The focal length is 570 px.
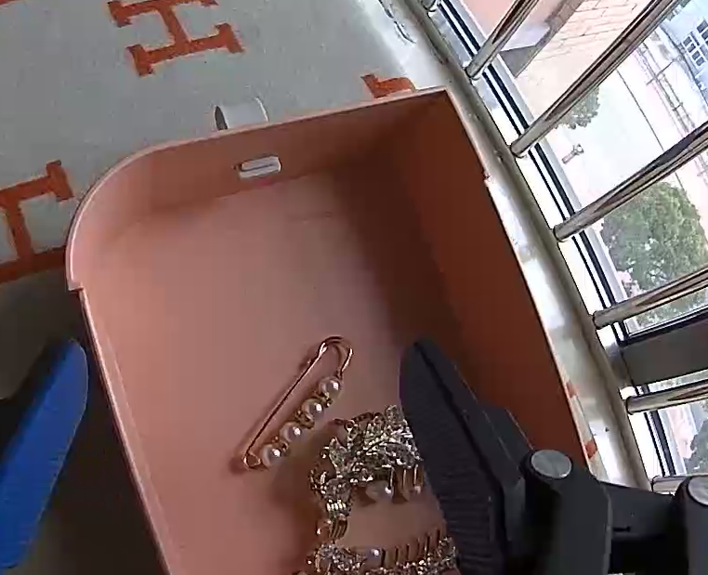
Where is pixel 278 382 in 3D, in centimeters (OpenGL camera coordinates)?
(-2.4, -3.2, -18.8)

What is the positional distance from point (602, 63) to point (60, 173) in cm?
52.7

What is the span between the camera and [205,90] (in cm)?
21.0

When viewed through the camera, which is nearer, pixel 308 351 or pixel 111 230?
pixel 111 230

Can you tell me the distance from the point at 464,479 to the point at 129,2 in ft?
0.74

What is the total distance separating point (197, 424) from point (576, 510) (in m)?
0.13

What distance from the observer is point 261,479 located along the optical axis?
0.587ft

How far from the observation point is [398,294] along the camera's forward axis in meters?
0.21

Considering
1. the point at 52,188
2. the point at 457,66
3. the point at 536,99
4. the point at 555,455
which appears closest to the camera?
the point at 555,455

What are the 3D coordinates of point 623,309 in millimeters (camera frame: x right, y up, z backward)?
(319, -35, -619)

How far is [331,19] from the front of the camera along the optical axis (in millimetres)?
238

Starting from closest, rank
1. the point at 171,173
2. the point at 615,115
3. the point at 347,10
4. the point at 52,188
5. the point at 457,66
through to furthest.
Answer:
1. the point at 171,173
2. the point at 52,188
3. the point at 347,10
4. the point at 615,115
5. the point at 457,66

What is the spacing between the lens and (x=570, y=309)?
26.66 inches

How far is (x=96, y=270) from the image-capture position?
0.16 m

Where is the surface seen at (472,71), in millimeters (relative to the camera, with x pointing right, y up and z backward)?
(160, 268, -688)

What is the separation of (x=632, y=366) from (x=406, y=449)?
574 mm

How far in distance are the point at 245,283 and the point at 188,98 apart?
79mm

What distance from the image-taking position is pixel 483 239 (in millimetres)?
189

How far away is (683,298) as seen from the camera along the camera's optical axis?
0.55m

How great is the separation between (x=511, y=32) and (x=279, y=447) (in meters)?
0.59

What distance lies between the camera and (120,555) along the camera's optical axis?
0.16 m

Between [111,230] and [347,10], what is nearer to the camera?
[111,230]

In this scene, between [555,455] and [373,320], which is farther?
[373,320]
